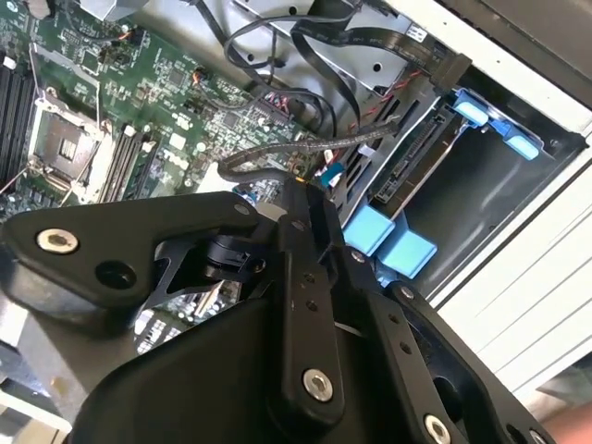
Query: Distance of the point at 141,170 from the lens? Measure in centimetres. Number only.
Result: 35.6
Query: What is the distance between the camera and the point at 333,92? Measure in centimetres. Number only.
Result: 32.0
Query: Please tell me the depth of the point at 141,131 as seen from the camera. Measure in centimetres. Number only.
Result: 34.4
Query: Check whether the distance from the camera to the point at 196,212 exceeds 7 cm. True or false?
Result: true
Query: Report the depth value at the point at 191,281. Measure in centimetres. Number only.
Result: 11.0
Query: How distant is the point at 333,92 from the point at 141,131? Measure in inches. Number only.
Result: 7.2
